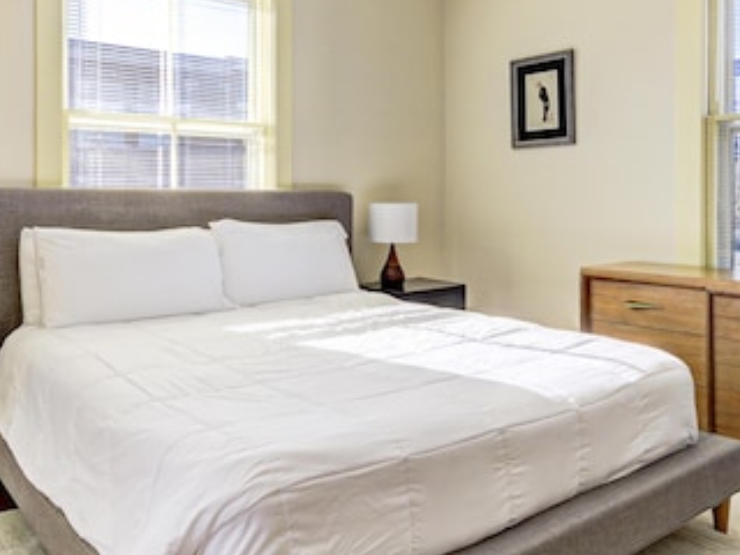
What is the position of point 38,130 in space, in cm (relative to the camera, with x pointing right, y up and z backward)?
(-160, 71, -325)

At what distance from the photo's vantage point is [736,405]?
331cm

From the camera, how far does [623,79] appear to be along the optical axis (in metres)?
4.19

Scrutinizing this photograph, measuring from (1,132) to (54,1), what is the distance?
27.6 inches

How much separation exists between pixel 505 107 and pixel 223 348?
2.99 meters

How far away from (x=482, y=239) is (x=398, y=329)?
2.23 metres

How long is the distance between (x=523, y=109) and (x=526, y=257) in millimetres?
951

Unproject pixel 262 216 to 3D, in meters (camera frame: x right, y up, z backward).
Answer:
(-0.61, 0.35, -3.94)

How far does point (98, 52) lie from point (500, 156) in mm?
2638

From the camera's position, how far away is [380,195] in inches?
187

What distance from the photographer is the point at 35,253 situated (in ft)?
9.71

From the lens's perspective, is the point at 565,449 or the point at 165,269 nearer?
the point at 565,449

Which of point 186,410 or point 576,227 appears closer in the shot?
point 186,410

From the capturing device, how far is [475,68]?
4.91 m

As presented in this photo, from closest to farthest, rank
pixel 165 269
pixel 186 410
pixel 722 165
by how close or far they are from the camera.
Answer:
pixel 186 410, pixel 165 269, pixel 722 165

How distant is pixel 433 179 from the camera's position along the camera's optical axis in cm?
510

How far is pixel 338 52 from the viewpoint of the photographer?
4.45 meters

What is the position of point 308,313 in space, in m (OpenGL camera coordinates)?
(-0.29, -0.16, -3.24)

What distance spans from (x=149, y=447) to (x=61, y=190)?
203cm

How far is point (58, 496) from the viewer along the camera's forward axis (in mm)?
1919

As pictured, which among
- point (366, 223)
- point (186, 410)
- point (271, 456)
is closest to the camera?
point (271, 456)

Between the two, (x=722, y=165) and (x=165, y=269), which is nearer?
(x=165, y=269)

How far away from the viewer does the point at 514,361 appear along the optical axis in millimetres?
2364
